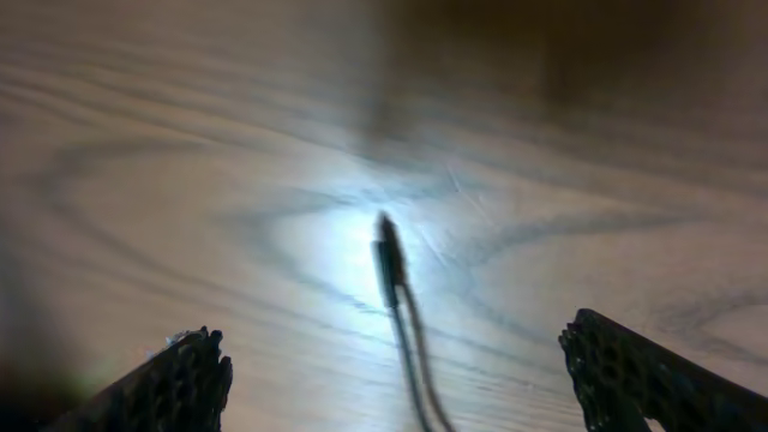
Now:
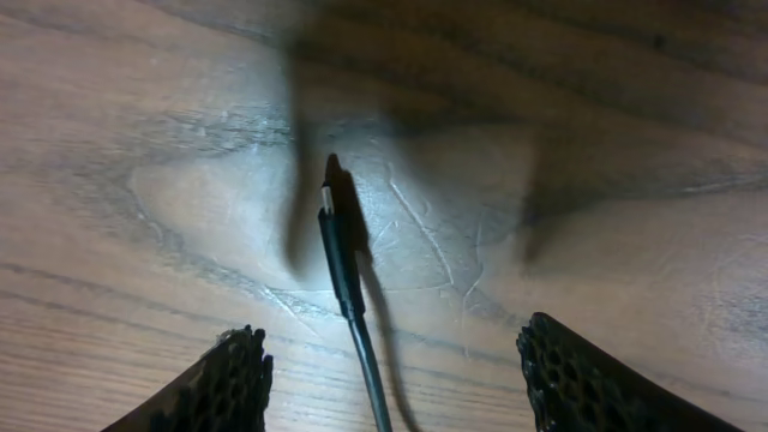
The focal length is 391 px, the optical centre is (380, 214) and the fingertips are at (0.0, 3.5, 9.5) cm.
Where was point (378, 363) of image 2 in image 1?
[411, 352]
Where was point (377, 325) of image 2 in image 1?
[410, 321]
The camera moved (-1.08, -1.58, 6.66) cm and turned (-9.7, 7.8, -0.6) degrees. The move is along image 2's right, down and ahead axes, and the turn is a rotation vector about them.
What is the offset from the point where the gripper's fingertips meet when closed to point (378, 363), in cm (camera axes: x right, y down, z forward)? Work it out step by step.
Same point in image 1: (411, 352)
Lens distortion: small
Corrected for the turn = (411, 352) rotated by (9.7, -7.8, 0.6) degrees = (356, 281)
Shift in y = 281 − 363 = -82 px
Pixels from centre = 281 − 214 = 67 px
Depth = (focal length × move down − pixels from centre × move ahead) ÷ shift = (391 × (-1.58) − 67 × 6.66) ÷ (-82) = (-617.78 − 446.22) ÷ (-82) = -1064 ÷ (-82) = 13.0 cm
Right of the camera = (x − centre x) × depth ÷ focal length = (378 − 380) × 13.0 ÷ 391 = -0.1 cm
Down from the camera = (y − centre y) × depth ÷ focal length = (363 − 214) × 13.0 ÷ 391 = 5.0 cm
Offset = (right, down, depth) − fingertips = (-0.1, 5.0, 13.0) − (0.0, 3.5, 9.5) = (-0.1, 1.5, 3.5) cm
Would the fingertips close on that exact spot? no
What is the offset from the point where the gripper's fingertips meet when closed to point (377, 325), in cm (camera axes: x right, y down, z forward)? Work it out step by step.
Same point in image 1: (410, 321)
Lens distortion: small
Corrected for the turn = (410, 321) rotated by (9.7, -7.8, 0.6) degrees = (356, 252)
Shift in y = 252 − 325 = -73 px
Pixels from centre = 252 − 214 = 38 px
Depth = (focal length × move down − pixels from centre × move ahead) ÷ shift = (391 × (-1.58) − 38 × 6.66) ÷ (-73) = (-617.78 − 253.08) ÷ (-73) = -870.86 ÷ (-73) = 11.9 cm
Right of the camera = (x − centre x) × depth ÷ focal length = (377 − 380) × 11.9 ÷ 391 = -0.1 cm
Down from the camera = (y − centre y) × depth ÷ focal length = (325 − 214) × 11.9 ÷ 391 = 3.4 cm
Offset = (right, down, depth) − fingertips = (-0.1, 3.4, 11.9) − (0.0, 3.5, 9.5) = (-0.1, -0.1, 2.4) cm
Would the fingertips close on that exact spot? no
